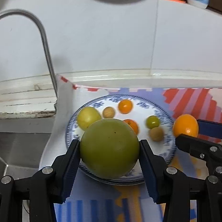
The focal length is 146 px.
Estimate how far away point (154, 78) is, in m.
0.367
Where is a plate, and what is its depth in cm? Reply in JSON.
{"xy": [168, 151], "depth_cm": 23.8}
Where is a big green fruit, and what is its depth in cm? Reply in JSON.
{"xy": [110, 148], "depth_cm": 9.3}
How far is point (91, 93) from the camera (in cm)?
35.0
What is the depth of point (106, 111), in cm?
30.3
